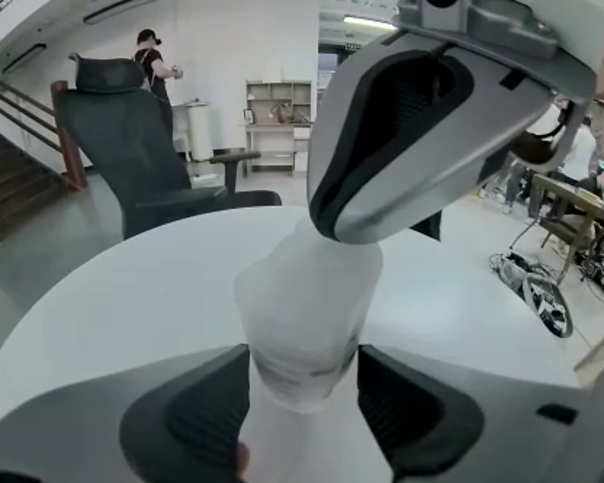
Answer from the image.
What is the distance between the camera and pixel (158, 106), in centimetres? Estimated at 80 cm.
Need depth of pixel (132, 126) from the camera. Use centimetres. I'd estimate 65 cm.
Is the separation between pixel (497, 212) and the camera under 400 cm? Yes
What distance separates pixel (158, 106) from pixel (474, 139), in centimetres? Approximately 118 cm.
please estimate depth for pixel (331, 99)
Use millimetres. It's roughly 91 mm from the lens.
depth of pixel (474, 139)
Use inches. Its depth is about 2 in.
